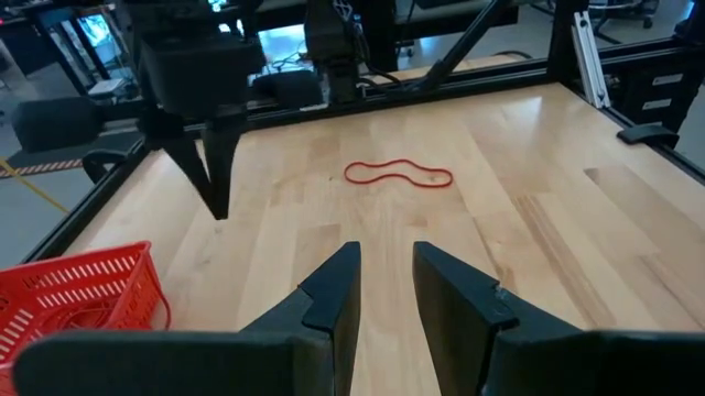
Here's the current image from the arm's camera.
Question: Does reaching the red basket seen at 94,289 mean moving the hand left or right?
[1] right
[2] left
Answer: [2]

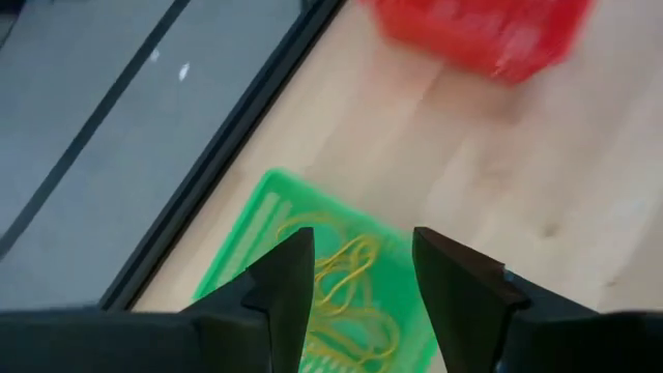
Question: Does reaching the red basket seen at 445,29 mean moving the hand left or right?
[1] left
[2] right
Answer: [2]

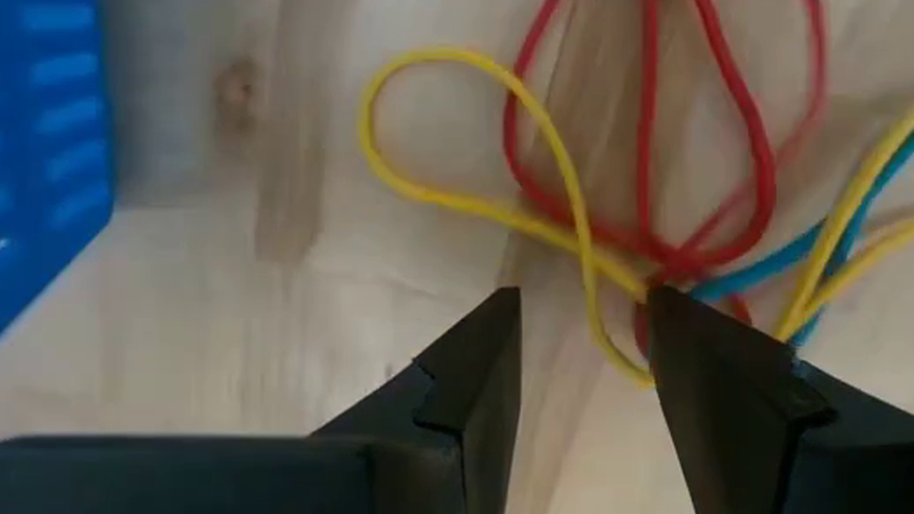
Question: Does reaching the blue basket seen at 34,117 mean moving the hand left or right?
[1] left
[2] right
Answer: [1]

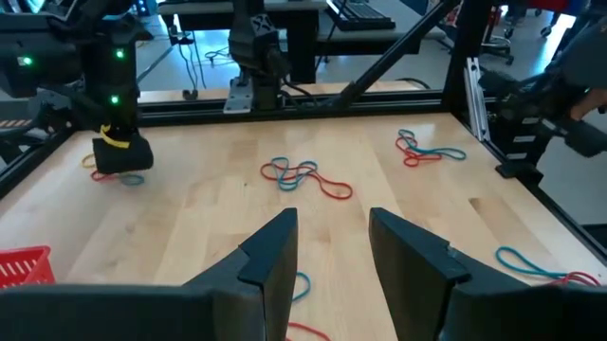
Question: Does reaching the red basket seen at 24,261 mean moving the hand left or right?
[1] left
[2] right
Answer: [1]

